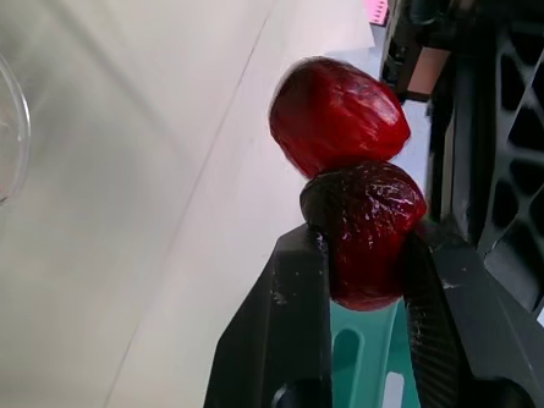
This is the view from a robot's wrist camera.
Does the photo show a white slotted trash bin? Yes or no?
No
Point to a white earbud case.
White earbud case not found
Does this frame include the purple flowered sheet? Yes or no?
No
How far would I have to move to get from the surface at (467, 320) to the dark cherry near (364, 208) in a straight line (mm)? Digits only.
31
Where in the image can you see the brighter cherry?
(338, 117)
